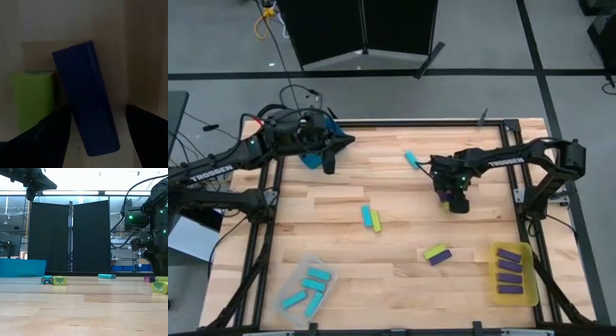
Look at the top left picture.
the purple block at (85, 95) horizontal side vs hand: Left.
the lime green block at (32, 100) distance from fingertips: 0.047 meters.
